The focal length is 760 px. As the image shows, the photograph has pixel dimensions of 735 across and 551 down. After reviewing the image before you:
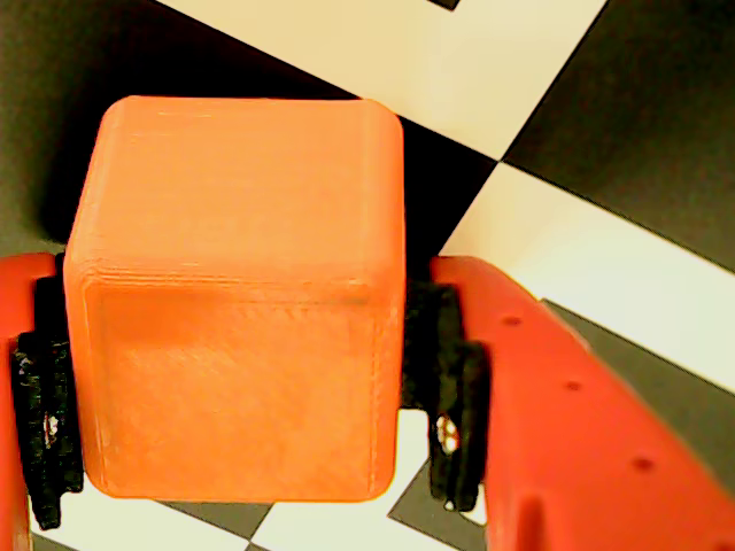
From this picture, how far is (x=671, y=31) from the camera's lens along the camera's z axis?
4.9 centimetres

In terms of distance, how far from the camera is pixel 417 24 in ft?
0.164

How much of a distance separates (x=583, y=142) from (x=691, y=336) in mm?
20

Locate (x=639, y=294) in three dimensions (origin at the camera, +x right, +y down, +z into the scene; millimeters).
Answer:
(20, 2, 59)

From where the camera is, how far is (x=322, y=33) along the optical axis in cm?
5.1

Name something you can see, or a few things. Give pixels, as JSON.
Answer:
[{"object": "orange cube", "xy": [236, 299]}]

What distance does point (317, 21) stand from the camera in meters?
0.050

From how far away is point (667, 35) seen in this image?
0.049 m

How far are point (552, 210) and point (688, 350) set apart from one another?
0.70 inches

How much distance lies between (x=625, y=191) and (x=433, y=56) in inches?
0.68

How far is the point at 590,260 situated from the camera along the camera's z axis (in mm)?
58

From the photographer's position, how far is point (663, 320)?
0.060 m

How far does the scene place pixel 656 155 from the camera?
2.11 inches

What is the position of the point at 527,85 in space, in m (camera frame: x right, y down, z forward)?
(0.009, -0.013, 0.052)
